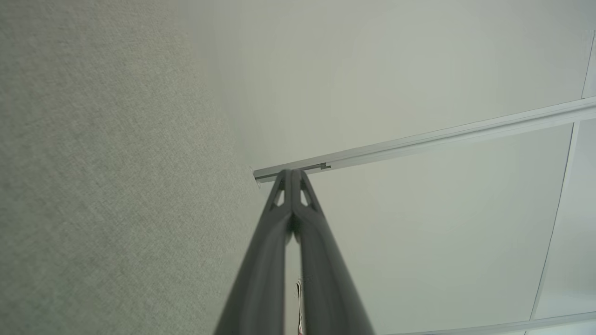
Ranking point column 265, row 87 and point column 138, row 272 by distance from the camera, which comes out farther? Reply in plain English.
Between point column 265, row 87 and point column 138, row 272, the more distant from the lens is point column 265, row 87.

What's the camera's distance to point column 461, row 106? Reply in plain English.
Point column 461, row 106 lies at roughly 621 millimetres from the camera.

Along the viewing direction, how far away is point column 113, row 96? Reply in plain English.
The depth at point column 113, row 96 is 175 millimetres.

Is the separation between point column 178, row 88 and the camera under 600 millimetres? Yes or no?
yes

